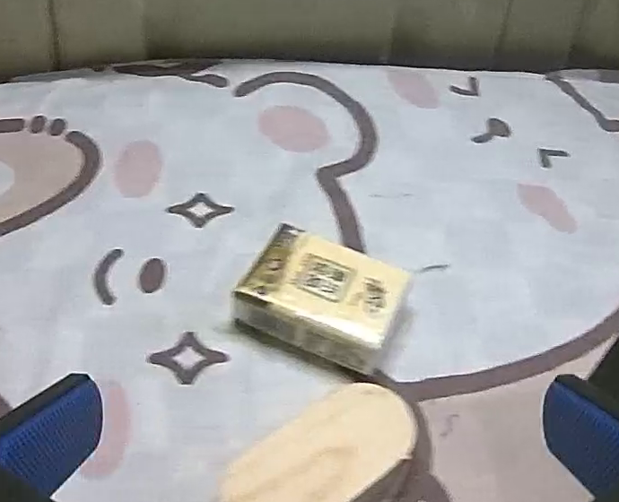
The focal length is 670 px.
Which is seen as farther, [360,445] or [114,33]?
[114,33]

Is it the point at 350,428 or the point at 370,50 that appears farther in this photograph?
the point at 370,50

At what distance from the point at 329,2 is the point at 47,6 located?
0.211 m

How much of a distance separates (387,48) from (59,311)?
0.327 metres

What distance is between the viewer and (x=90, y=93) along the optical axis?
0.446 meters

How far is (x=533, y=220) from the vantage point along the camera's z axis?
41.0cm

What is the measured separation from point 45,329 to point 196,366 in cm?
8.2

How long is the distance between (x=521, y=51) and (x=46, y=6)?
0.385 meters

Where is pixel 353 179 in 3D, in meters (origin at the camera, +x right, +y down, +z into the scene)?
(0.027, -0.044, 0.417)

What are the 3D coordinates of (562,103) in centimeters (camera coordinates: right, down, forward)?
(20.1, -11.6, 49.6)

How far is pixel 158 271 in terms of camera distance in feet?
1.162

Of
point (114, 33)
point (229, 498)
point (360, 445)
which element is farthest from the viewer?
point (114, 33)

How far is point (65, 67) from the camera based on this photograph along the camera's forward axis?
1.586ft

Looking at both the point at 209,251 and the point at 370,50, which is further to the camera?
the point at 370,50

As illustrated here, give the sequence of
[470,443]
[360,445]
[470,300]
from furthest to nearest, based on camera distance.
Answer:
[470,300], [470,443], [360,445]

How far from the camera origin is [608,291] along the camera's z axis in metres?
0.377

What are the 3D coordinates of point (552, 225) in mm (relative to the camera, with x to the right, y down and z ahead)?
(156, -16, 410)

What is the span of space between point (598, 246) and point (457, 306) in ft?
0.387

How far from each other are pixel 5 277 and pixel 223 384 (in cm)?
13.9

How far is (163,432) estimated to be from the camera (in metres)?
0.293

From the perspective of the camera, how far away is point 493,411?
31.5 cm

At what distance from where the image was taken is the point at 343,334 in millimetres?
310

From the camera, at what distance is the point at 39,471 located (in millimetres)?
112
